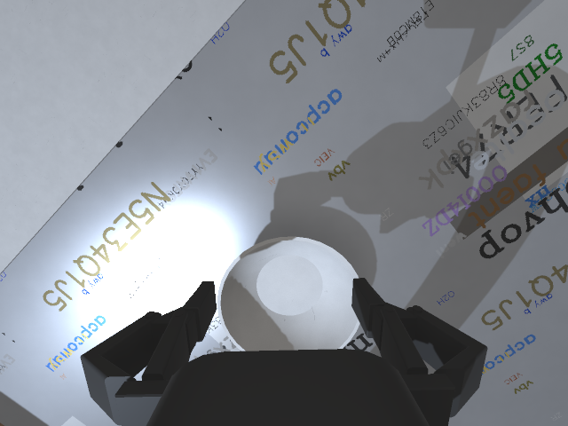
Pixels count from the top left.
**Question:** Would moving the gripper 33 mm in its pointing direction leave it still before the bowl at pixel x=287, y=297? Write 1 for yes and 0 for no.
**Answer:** 1

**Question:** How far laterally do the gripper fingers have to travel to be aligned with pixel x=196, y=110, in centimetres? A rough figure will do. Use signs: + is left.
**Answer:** 8

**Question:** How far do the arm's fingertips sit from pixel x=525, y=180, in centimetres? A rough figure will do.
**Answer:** 24

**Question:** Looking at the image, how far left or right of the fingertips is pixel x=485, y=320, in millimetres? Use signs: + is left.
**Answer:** -213

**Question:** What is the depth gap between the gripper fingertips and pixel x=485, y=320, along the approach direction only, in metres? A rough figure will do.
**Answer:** 0.06

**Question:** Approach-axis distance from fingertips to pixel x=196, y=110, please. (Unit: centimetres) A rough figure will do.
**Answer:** 7

